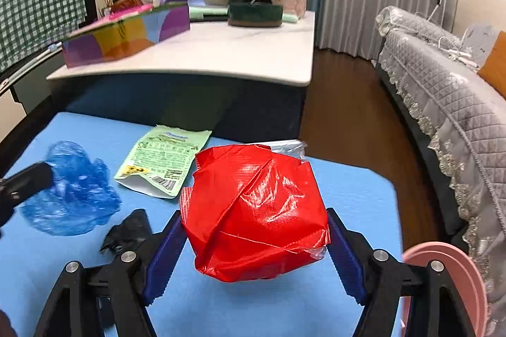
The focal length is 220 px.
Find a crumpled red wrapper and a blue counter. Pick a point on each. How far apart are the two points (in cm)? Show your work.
Crumpled red wrapper: pixel (258, 213), depth ≈ 9.6 cm
Blue counter: pixel (254, 332), depth ≈ 13.2 cm
Gap across the image ≈ 11.5 cm
Depth gap = 13.2 - 9.6 = 3.6 cm
Straight-line distance = √(gap across the image² + depth gap²) = √(11.5² + 3.6²) = 12.1 cm
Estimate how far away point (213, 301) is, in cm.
15.1
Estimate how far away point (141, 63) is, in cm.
26.6
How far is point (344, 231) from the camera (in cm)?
8.9
